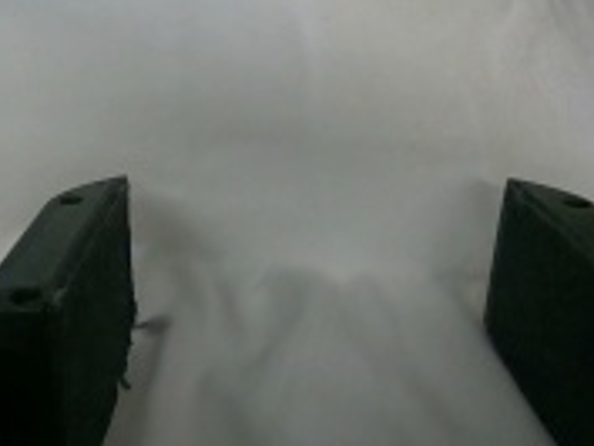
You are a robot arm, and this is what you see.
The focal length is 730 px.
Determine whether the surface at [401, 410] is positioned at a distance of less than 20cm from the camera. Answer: yes
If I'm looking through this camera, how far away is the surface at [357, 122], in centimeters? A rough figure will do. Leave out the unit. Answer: 13
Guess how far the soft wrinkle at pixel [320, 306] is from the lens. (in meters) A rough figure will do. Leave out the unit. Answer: 0.11
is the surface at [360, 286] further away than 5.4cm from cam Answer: yes
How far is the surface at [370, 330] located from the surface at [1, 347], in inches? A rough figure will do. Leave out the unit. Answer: 2
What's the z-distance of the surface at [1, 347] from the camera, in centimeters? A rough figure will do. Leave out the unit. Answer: 7
